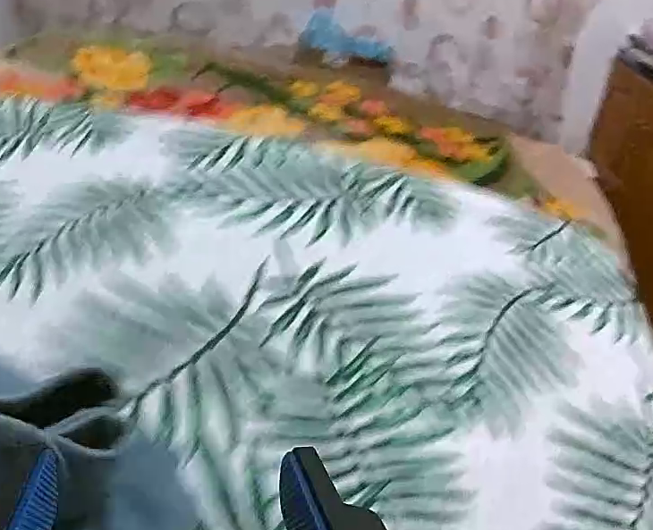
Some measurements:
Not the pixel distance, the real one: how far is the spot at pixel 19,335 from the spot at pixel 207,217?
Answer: 10.9 cm.
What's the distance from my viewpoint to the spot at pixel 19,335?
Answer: 18.2 cm.
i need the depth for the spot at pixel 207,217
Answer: 26.3 cm.
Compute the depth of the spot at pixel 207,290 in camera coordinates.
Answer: 22.4 cm.
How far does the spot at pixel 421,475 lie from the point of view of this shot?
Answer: 18.0 cm.
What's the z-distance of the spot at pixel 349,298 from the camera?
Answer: 24.0 cm.
